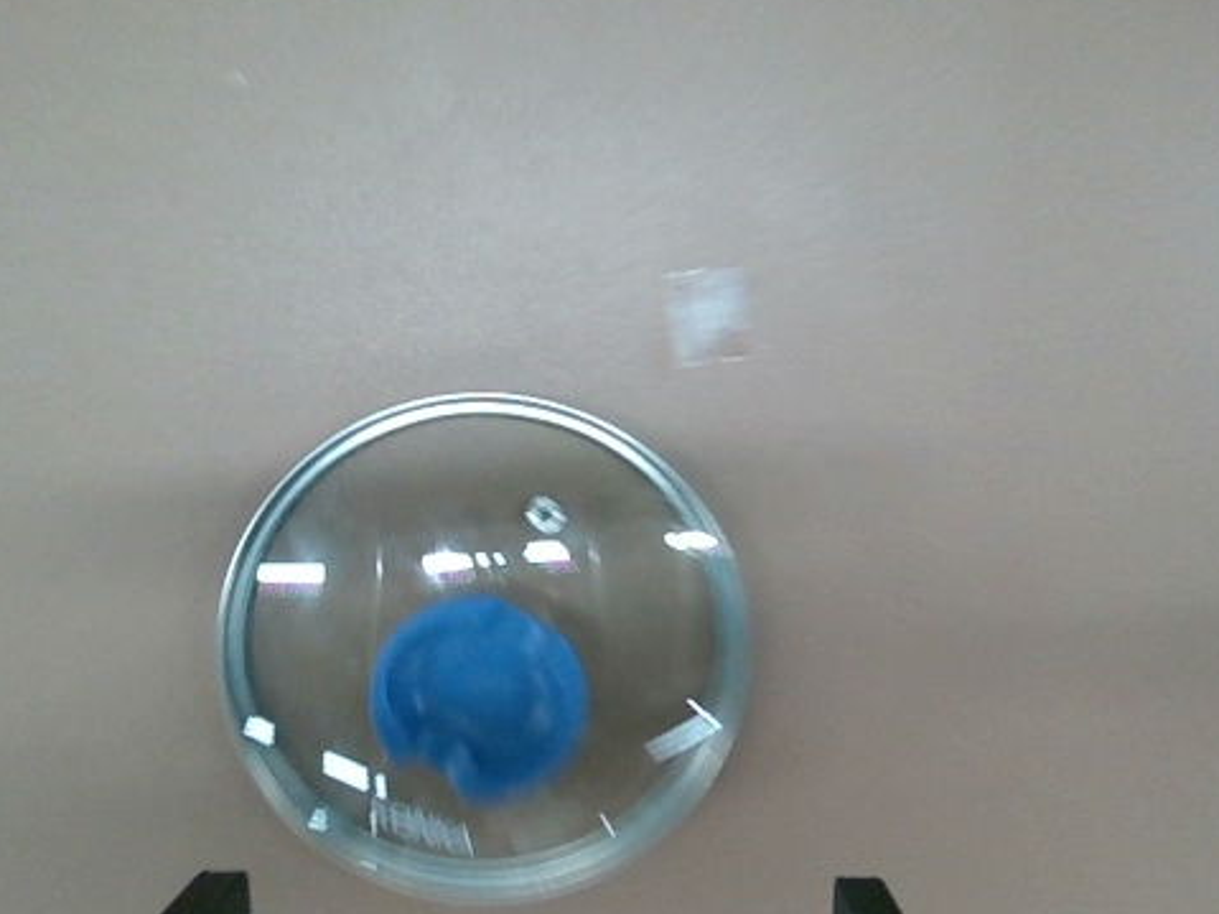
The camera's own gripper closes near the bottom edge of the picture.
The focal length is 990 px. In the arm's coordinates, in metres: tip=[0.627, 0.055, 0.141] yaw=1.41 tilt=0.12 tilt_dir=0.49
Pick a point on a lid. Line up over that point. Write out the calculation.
Lid: at (484, 614)
Where the gripper would land: (542, 668)
Offset right in the picture ≈ -0.015 m
Offset up in the picture ≈ 0.016 m
Picture right, in the arm's axes = (cos(yaw), sin(yaw)) = (cos(1.41), sin(1.41)) = (0.160, 0.987)
Picture up, in the arm's axes = (-sin(yaw), cos(yaw)) = (-0.987, 0.160)
Move = offset right × picture right + offset up × picture up = -0.015 × (0.160, 0.987) + 0.016 × (-0.987, 0.160) = (-0.018, -0.012) m
New position = tip + move = (0.627, 0.055) + (-0.018, -0.012) = (0.609, 0.043) m
Distance to move = √((-0.018)² + (-0.012)²) = 0.022 m
Already lined up (within 0.02 m)? 0.022 ≥ 0.02, so no
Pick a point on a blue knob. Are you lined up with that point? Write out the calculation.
Blue knob: at (479, 691)
Where the gripper would land: (542, 668)
Offset right in the picture ≈ -0.017 m
Offset up in the picture ≈ -0.005 m
Picture right, in the arm's axes = (cos(yaw), sin(yaw)) = (cos(1.41), sin(1.41)) = (0.160, 0.987)
Picture up, in the arm's axes = (-sin(yaw), cos(yaw)) = (-0.987, 0.160)
Move = offset right × picture right + offset up × picture up = -0.017 × (0.160, 0.987) + (-0.005) × (-0.987, 0.160) = (0.002, -0.018) m
New position = tip + move = (0.627, 0.055) + (0.002, -0.018) = (0.629, 0.037) m
Distance to move = √(0.002² + (-0.018)²) = 0.018 m
Lined up (within 0.02 m)? 0.018 < 0.02, so yes
